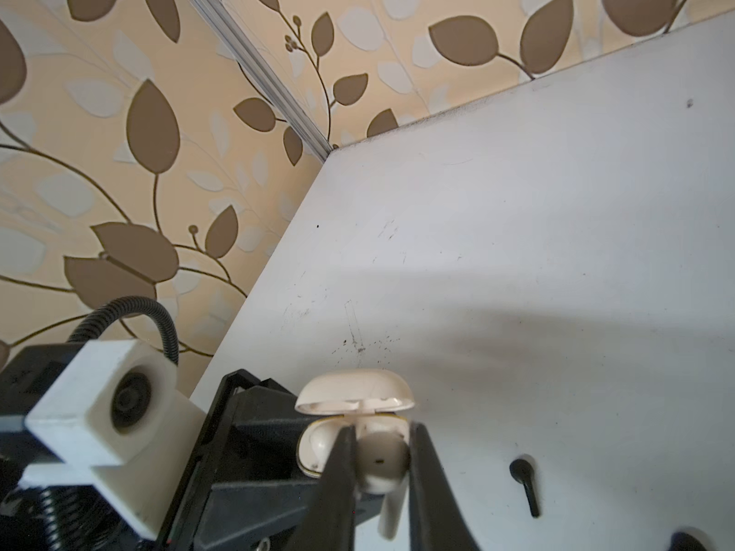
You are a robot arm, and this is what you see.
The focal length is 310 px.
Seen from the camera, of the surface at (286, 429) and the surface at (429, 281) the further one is the surface at (429, 281).
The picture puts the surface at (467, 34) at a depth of 480mm.
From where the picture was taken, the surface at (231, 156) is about 677mm away.
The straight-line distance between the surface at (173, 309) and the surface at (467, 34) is 689mm.
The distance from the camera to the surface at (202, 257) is 640mm.
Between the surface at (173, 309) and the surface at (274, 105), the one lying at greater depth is the surface at (274, 105).
